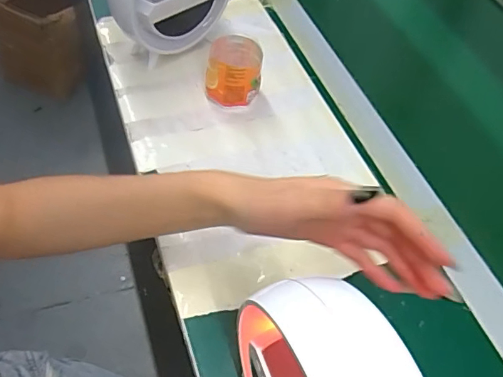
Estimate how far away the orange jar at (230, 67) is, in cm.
55.4
